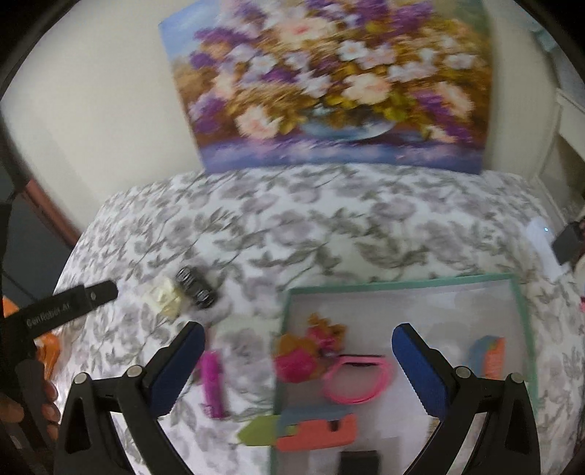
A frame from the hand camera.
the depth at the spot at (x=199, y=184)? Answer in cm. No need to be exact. 45 centimetres
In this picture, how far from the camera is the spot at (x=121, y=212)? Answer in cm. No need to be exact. 48 centimetres
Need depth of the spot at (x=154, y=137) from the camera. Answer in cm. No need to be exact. 43 centimetres
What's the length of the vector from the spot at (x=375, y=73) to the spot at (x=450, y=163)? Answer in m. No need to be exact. 0.22 metres
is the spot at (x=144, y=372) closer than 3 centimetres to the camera no
